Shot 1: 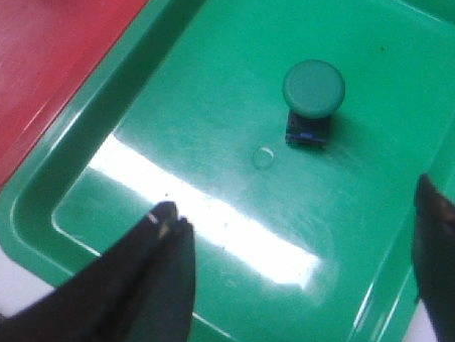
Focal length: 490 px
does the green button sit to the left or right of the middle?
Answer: right
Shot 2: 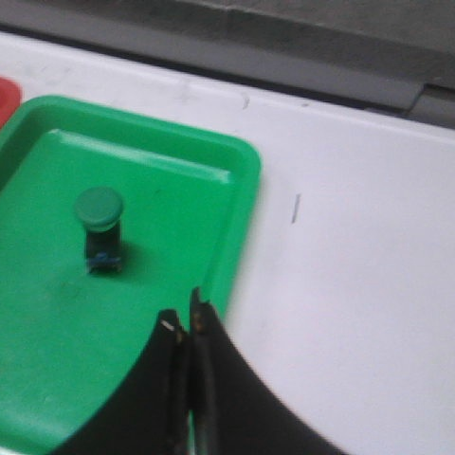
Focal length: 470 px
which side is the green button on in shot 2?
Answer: left
